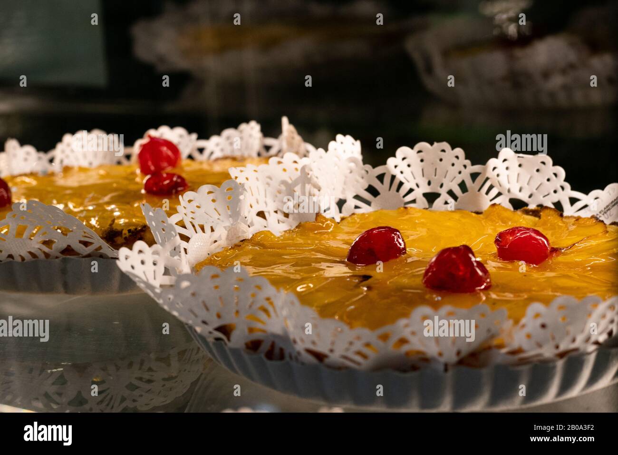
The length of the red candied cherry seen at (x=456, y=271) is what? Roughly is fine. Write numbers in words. two centimetres
